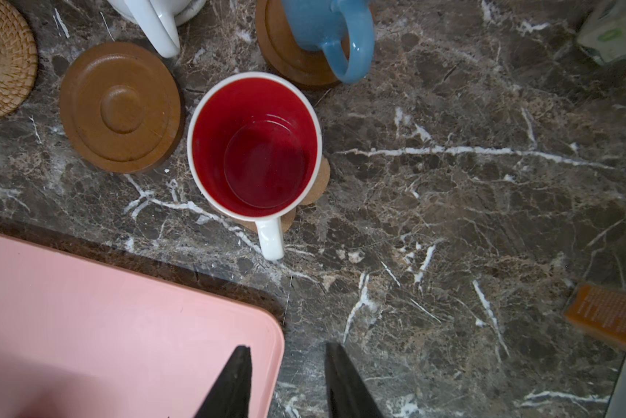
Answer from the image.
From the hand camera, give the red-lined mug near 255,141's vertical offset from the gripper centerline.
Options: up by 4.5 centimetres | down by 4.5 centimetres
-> up by 4.5 centimetres
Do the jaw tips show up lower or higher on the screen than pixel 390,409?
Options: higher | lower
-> higher
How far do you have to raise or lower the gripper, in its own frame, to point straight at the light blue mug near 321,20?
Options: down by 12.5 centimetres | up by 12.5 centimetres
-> up by 12.5 centimetres
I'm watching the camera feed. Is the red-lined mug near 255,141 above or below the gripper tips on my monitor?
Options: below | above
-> above
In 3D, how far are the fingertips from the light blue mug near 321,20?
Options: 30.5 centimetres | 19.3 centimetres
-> 19.3 centimetres
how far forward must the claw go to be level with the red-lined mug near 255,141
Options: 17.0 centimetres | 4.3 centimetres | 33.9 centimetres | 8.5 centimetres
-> 17.0 centimetres
